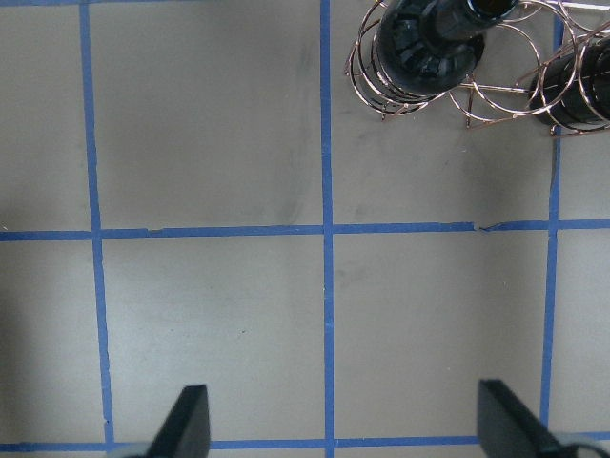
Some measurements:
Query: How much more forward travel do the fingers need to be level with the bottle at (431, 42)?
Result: 11.8 centimetres
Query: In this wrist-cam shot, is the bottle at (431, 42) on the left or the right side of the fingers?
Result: right
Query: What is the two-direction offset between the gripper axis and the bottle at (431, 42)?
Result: right 6.2 centimetres / up 16.0 centimetres
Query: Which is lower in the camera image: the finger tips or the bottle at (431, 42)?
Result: the finger tips
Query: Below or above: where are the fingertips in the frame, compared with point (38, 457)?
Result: above
